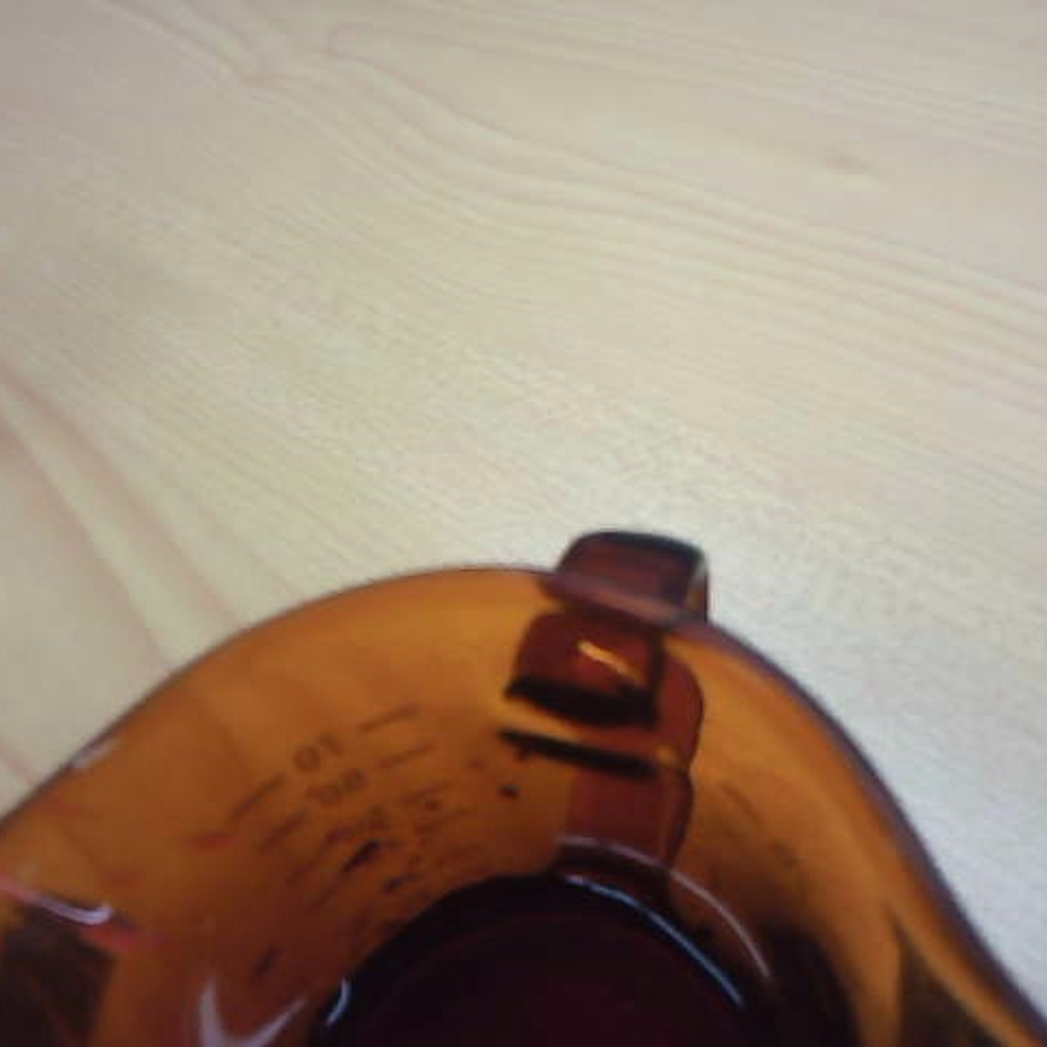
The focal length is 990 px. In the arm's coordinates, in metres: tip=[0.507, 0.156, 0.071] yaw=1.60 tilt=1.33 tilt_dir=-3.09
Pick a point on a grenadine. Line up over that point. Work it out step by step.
Grenadine: at (546, 971)
Where the gripper would land: (484, 906)
Gap right in the image: about 0.005 m
Gap up in the image: about -0.001 m
Image right, in the arm's axes = (cos(yaw), sin(yaw)) = (cos(1.60), sin(1.60)) = (-0.029, 1.000)
Image up, in the arm's axes = (-sin(yaw), cos(yaw)) = (-1.000, -0.029)
Move = gap right * image right + gap up * image up = 0.005 * (-0.029, 1.000) + (-0.001) * (-1.000, -0.029) = (0.001, 0.005) m
New position = tip + move = (0.507, 0.156) + (0.001, 0.005) = (0.508, 0.161) m
Distance to move = sqrt(0.001^2 + 0.005^2) = 0.005 m
Lined up already (within 0.02 m)? 0.005 < 0.02, so yes
